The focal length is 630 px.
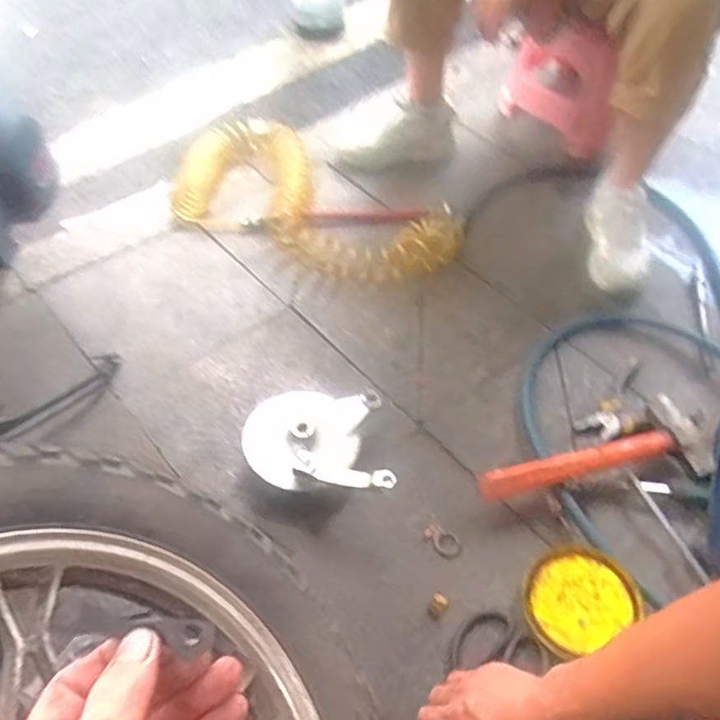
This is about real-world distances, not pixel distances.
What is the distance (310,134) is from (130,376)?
0.691m

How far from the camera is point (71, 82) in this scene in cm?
144.4

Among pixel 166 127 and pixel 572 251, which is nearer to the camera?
pixel 572 251

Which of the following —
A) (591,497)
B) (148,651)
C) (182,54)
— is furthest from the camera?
(182,54)

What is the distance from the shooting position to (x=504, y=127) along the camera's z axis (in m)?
1.288

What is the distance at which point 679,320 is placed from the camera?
40.32 inches

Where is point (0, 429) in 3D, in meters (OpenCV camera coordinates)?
(-0.459, 0.089, 0.807)

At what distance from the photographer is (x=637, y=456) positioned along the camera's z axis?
82.2 centimetres

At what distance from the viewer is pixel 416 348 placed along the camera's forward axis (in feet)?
3.171

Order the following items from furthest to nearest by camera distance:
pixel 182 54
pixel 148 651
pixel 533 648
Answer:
pixel 182 54
pixel 533 648
pixel 148 651

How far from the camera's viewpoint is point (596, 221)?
1.100m

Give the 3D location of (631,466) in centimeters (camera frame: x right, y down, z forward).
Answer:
(36.1, 14.2, 84.2)

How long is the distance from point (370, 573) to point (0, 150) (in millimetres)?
669

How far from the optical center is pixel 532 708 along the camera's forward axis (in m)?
0.509

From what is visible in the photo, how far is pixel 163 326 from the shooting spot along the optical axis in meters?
0.975

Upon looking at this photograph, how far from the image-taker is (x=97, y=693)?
9.91 inches

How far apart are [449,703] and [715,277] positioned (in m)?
0.852

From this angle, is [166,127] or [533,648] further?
[166,127]

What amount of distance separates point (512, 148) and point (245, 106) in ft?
1.828

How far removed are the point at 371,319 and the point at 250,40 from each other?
36.67 inches

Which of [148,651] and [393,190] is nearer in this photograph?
[148,651]

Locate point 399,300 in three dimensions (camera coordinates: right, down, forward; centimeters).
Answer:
(6.3, -9.5, 101.2)

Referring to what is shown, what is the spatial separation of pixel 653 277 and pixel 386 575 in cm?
69.8
